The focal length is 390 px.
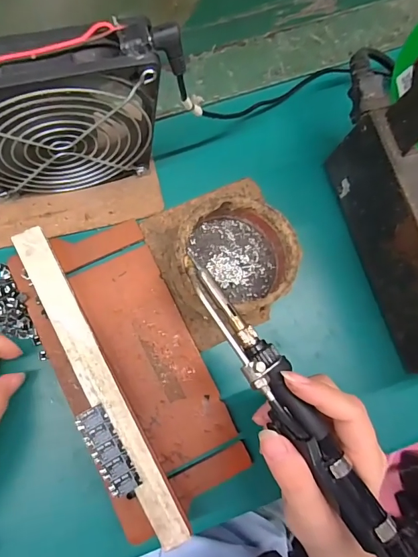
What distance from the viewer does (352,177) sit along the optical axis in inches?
12.40

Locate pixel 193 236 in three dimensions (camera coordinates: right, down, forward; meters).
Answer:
(-0.015, -0.031, 0.310)

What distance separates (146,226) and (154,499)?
192 mm

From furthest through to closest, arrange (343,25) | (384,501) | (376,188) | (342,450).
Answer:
(384,501) → (343,25) → (376,188) → (342,450)

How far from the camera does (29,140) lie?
22.4 cm

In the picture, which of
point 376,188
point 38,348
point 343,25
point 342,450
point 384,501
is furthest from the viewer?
point 384,501

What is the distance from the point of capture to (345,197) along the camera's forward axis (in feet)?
1.082

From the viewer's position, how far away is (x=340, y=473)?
0.701 feet

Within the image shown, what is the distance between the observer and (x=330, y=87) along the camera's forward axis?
0.357m

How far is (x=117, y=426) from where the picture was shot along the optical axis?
0.233 meters

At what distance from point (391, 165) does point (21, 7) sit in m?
0.270

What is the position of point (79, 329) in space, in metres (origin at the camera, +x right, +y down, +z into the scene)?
(-0.085, 0.034, 0.242)

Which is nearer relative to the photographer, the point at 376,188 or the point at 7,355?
the point at 7,355

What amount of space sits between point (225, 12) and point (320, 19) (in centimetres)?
8.3

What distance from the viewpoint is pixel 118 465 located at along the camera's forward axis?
0.227 meters

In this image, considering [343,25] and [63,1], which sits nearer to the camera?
[63,1]

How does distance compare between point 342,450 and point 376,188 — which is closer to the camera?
point 342,450

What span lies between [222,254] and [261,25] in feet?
0.720

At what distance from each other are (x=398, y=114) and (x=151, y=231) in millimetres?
176

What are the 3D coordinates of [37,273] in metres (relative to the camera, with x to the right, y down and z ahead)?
(-0.113, -0.003, 0.245)

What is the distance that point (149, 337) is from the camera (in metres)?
0.282

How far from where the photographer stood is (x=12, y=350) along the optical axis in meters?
0.236

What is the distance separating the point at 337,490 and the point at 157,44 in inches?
9.56
